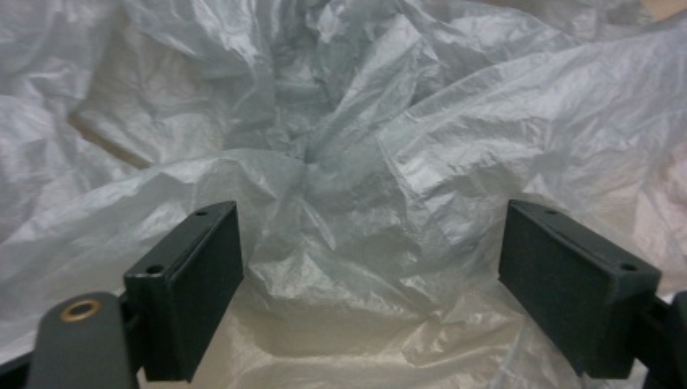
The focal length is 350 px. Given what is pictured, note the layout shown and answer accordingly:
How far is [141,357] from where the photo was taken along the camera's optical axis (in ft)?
0.201

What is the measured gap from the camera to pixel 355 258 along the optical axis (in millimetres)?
116

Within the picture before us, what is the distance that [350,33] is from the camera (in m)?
0.162

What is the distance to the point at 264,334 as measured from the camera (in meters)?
0.115

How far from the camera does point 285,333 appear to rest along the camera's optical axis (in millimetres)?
114

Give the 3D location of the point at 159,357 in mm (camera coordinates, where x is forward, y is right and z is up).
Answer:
(63, -33, -30)

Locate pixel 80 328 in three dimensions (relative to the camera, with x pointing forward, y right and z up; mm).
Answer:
(53, -40, -20)

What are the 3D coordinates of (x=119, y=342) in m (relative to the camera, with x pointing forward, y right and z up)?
(0.050, -0.032, -0.021)

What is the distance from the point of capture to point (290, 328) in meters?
0.113

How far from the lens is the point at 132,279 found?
6.0cm

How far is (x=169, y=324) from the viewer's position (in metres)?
0.062

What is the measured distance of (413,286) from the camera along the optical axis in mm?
112
